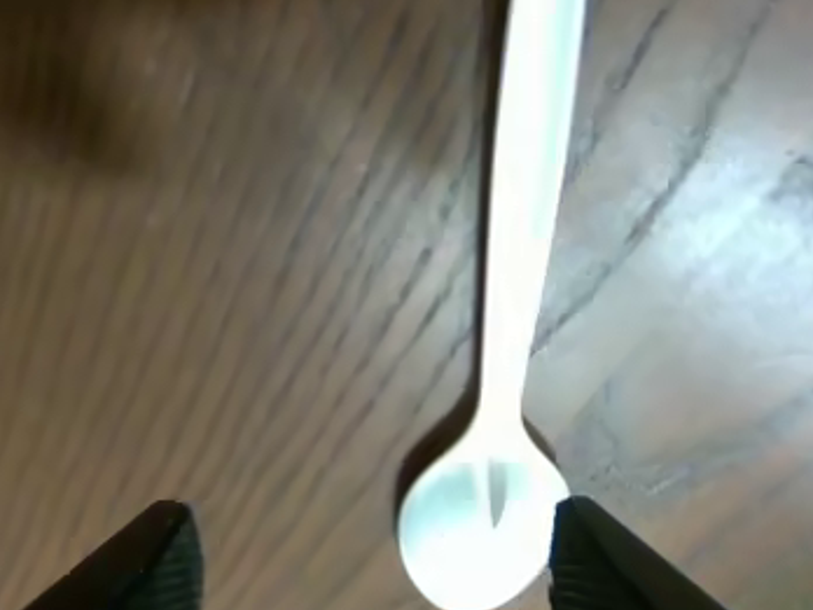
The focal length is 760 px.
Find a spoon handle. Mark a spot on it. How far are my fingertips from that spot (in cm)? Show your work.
Where the fingertips would meet: at (360, 560), depth ≈ 9.5 cm
Spoon handle: at (547, 1), depth ≈ 11.3 cm
Ahead = object depth - fingertip depth = 11.3 - 9.5 = 1.8 cm
Right of the fingertips ≈ 2.8 cm
Down from the fingertips ≈ -7.7 cm
Distance = √(ahead² + right² + down²) = √(1.8² + 2.8² + (-7.7)²) = 8.4 cm
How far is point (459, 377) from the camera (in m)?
0.151
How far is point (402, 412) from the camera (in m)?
0.155
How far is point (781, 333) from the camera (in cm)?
14.7
